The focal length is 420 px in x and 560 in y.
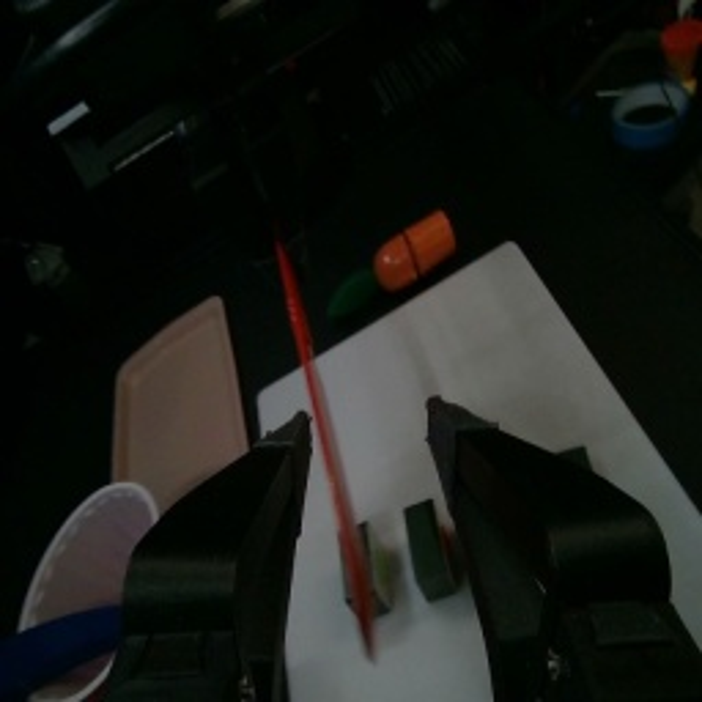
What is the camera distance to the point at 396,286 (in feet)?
1.163

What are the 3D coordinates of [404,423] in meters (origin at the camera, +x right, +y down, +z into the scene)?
(0.036, 0.037, 0.295)

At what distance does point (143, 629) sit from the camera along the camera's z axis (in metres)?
0.071

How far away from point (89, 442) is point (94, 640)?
0.703ft

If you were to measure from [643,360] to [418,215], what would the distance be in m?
0.208

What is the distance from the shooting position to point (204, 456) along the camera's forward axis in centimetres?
34.9

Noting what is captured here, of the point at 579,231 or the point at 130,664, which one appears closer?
the point at 130,664

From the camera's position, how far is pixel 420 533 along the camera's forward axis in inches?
8.87

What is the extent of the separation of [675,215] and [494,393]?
16.1 cm

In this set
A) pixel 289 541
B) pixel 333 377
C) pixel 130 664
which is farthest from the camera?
pixel 333 377

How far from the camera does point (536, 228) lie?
334mm

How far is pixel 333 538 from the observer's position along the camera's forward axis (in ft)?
0.902

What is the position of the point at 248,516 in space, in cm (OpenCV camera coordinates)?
(-2.0, 2.4, 8.2)

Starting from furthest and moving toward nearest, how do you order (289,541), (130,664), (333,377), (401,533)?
1. (333,377)
2. (401,533)
3. (289,541)
4. (130,664)

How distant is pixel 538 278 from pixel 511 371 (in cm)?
6.6

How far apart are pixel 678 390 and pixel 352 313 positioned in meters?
0.230

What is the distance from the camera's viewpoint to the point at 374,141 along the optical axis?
1.583ft

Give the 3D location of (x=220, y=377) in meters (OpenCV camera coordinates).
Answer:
(-0.121, 0.017, 0.388)

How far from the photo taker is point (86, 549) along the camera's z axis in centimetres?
28.4

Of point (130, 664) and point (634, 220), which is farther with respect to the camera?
point (634, 220)

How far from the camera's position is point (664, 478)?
221 mm
